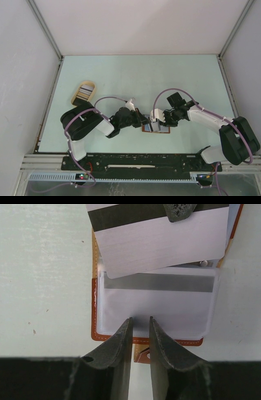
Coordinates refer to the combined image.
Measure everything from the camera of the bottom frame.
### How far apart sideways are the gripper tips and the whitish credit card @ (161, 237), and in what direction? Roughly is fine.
Right 14 millimetres.

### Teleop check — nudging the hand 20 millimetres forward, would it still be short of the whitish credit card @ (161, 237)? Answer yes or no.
Yes.

